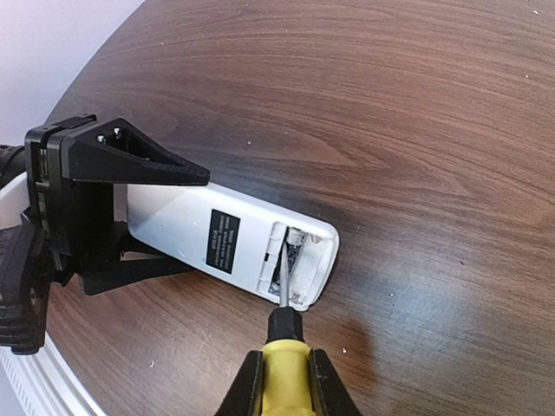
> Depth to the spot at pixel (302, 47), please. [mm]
266 millimetres
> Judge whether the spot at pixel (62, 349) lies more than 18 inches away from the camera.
no
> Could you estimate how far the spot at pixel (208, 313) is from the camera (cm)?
19 centimetres
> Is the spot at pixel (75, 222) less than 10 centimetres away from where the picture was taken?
no
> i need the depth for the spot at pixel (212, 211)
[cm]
15 centimetres
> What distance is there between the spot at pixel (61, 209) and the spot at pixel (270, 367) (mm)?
131 millimetres
